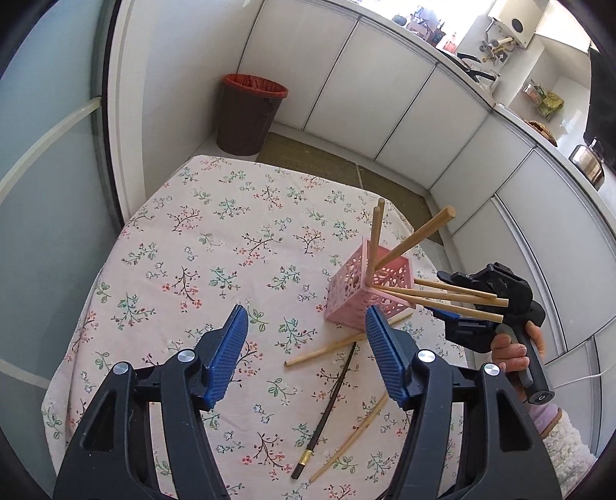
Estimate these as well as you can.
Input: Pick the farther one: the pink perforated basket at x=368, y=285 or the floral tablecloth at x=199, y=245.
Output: Looks like the floral tablecloth.
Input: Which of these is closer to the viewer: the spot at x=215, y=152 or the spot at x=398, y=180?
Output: Should be the spot at x=215, y=152.
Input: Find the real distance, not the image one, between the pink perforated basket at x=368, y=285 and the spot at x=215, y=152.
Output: About 860 mm apart.
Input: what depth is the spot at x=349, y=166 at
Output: Somewhere near 1160 mm.
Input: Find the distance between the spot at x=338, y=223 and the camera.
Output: Roughly 427 mm.
